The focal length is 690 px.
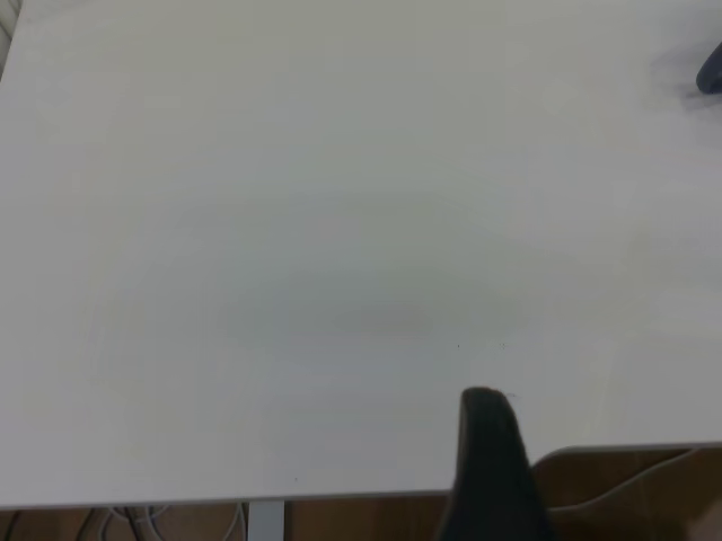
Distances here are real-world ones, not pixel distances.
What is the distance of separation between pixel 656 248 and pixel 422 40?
0.891 feet

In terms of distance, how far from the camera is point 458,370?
1.597 feet

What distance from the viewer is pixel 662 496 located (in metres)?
1.143

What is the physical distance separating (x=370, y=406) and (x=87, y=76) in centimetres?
38.9

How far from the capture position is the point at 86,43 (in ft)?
2.067

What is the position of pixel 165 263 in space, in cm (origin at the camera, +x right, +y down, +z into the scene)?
(-15.6, -1.2, 53.1)

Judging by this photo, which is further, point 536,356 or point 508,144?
point 508,144

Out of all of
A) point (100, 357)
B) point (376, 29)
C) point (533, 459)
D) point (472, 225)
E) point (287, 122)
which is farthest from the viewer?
point (376, 29)

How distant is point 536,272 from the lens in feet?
1.699

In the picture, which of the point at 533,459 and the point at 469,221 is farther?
the point at 469,221

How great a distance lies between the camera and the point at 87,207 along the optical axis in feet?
1.822

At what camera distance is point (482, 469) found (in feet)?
0.315

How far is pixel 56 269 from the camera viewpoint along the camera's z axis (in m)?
0.532

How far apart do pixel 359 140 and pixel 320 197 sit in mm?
63

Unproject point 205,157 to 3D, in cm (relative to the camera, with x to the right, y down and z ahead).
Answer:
(-13.4, -10.1, 57.2)

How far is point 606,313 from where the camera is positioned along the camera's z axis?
0.502 metres

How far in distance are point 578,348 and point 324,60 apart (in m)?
0.330

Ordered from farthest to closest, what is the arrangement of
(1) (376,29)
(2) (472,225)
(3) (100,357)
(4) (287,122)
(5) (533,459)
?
(1) (376,29)
(4) (287,122)
(2) (472,225)
(3) (100,357)
(5) (533,459)

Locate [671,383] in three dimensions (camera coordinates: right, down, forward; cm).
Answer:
(20.8, 7.2, 47.8)

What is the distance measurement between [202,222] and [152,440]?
171 millimetres

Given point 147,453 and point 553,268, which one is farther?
point 553,268

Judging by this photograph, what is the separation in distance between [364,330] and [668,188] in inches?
10.38

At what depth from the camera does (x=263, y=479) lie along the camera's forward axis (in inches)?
18.09
